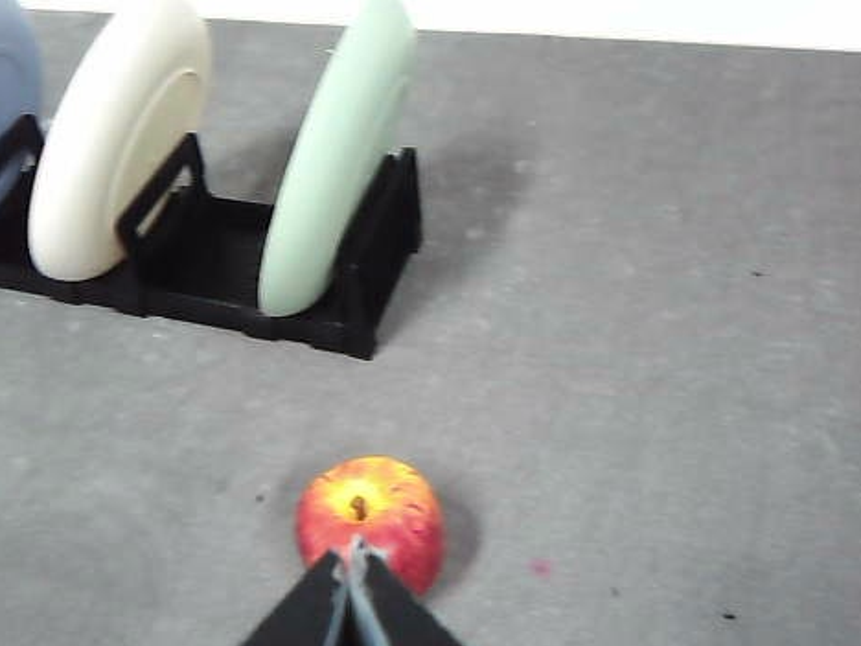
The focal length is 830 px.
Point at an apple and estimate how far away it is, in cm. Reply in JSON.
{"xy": [374, 516], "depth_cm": 38.2}
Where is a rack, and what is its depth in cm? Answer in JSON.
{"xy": [151, 264], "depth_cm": 57.1}
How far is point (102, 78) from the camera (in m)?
0.443
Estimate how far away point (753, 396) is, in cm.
47.3
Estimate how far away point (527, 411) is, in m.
0.486
